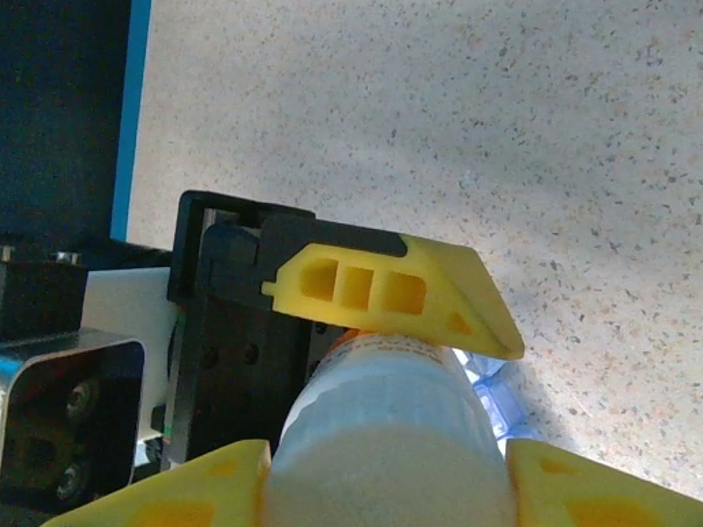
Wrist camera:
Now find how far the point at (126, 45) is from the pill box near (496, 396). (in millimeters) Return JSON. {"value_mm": 616}
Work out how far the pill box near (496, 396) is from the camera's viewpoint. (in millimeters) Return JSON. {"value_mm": 284}
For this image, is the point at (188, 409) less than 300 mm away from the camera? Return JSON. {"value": true}
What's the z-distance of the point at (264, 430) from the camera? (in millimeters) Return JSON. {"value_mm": 172}
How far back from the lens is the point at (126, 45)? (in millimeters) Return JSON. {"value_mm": 662}
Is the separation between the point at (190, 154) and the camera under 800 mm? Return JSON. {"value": true}
